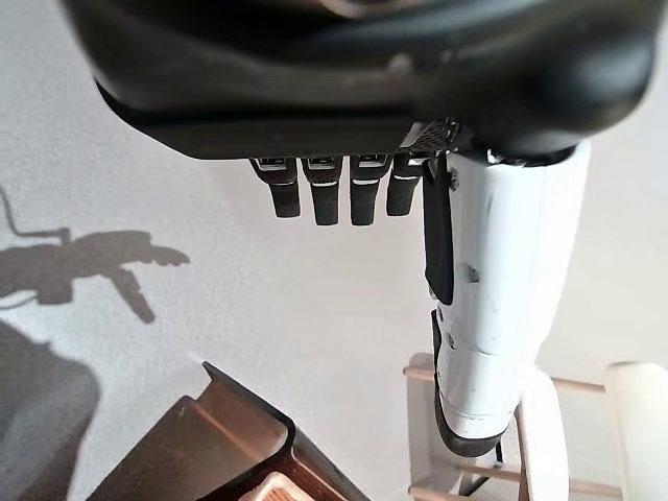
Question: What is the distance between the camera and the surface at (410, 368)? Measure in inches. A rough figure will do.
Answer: 41 inches

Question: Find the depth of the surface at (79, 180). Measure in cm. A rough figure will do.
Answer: 52 centimetres

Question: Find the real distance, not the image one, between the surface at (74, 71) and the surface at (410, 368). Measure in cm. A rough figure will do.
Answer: 103 centimetres

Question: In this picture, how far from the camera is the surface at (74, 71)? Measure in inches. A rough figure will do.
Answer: 21 inches

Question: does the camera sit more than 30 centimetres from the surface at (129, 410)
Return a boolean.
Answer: True

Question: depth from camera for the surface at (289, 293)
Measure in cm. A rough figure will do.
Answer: 77 centimetres

